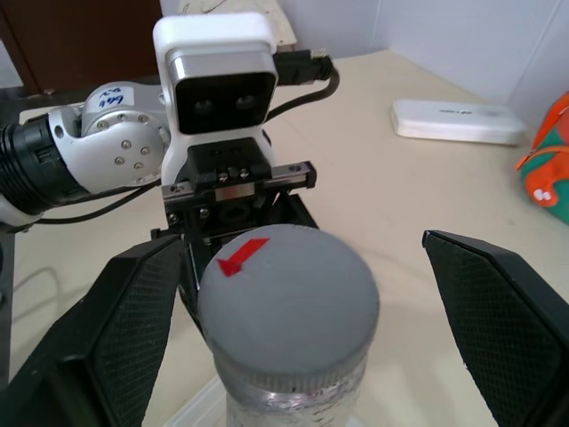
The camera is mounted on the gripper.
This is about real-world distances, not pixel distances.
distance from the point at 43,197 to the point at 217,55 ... 14.7cm
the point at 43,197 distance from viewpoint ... 20.2cm
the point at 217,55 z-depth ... 12.3cm
